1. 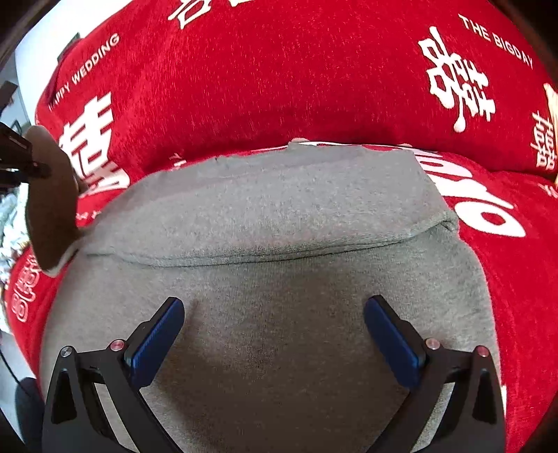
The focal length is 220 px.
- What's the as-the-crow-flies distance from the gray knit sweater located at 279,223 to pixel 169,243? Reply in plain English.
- The distance is about 3.7 inches.
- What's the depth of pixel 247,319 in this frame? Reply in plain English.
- Approximately 4.5 inches.
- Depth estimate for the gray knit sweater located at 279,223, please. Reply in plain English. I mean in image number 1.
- Somewhere near 6.6 inches.
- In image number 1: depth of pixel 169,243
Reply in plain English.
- Roughly 6.6 inches from the viewpoint.
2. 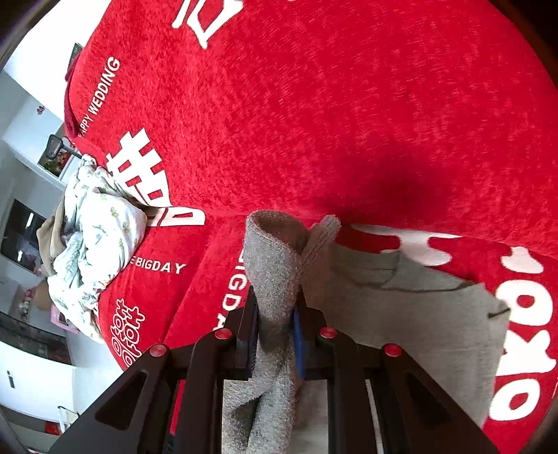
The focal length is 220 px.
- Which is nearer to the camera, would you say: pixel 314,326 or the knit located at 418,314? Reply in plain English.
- Looks like pixel 314,326.
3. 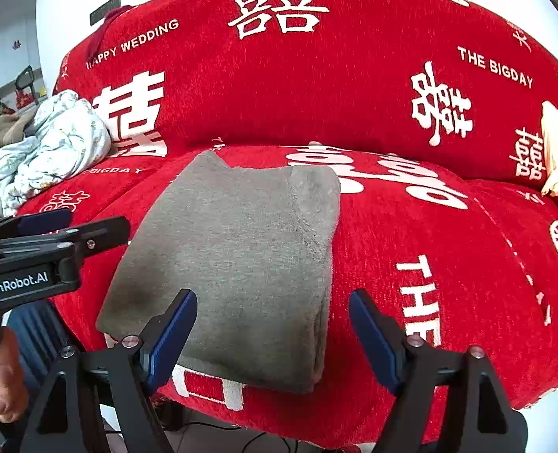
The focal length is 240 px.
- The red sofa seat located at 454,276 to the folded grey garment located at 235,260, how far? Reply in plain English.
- I'd say 9.2 inches.
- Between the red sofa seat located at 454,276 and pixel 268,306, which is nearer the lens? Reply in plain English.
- Closer: pixel 268,306
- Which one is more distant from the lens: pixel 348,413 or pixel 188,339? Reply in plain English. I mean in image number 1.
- Pixel 188,339 sits farther back.
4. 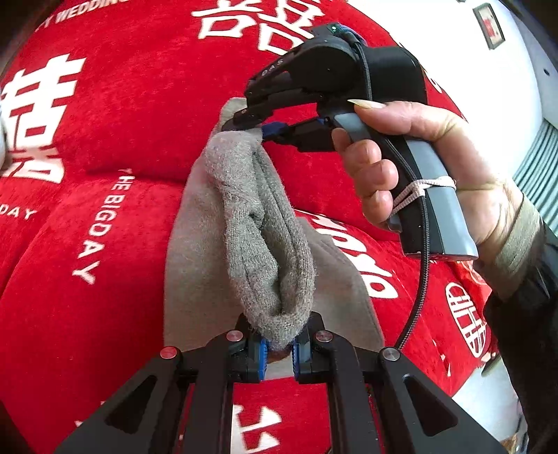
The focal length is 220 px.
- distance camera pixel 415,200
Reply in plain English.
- It's 3.4 inches away.
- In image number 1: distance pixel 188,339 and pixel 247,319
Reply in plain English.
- I get 1.5 inches.
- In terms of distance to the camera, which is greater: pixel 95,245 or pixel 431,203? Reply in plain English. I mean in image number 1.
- Pixel 95,245 is the farther one.
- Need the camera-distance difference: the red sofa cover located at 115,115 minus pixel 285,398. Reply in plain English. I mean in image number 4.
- It's 2.5 inches deeper.
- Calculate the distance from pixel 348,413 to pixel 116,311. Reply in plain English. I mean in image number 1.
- That's roughly 6.8 inches.
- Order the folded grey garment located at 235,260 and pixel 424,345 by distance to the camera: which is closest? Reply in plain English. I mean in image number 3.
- The nearer one is pixel 424,345.
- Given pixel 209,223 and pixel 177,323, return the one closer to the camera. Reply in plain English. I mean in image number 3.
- I'd say pixel 177,323.
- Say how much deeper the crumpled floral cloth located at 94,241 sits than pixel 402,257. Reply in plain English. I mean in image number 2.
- By about 10.9 inches.
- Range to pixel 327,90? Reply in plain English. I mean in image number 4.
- Depth: 4.8 inches.
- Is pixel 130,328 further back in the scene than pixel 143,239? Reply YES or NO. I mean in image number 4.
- NO
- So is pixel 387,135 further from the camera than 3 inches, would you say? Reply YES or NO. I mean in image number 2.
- YES
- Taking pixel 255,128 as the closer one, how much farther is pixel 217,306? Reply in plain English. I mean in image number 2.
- Around 5.4 inches, I think.
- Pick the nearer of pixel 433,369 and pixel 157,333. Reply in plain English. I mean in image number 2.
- Pixel 433,369 is closer to the camera.
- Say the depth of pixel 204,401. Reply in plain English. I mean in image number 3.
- Somewhere near 7.6 inches.
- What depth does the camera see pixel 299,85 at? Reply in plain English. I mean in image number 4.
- 4.9 inches.
